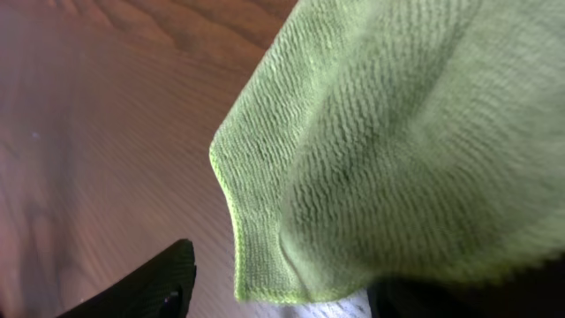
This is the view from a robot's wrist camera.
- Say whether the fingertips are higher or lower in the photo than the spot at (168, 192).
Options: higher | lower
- lower
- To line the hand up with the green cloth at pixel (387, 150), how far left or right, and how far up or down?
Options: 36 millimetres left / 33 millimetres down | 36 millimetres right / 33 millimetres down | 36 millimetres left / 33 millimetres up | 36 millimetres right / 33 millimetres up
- 36 millimetres right / 33 millimetres up
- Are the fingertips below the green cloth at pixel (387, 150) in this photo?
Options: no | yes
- yes
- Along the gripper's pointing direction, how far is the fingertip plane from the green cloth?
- 18 millimetres.
